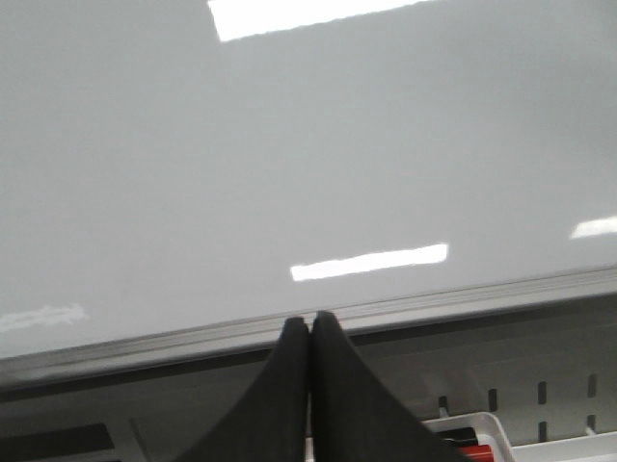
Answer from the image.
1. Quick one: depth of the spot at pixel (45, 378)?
Looks like 31.9 cm.
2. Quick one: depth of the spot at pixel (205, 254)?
Looks like 32.7 cm.
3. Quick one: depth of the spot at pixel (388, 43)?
Looks like 33.3 cm.
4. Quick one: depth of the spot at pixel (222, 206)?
Looks like 33.0 cm.
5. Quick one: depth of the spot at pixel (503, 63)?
Looks like 32.5 cm.
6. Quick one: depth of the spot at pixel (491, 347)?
Looks like 36.4 cm.
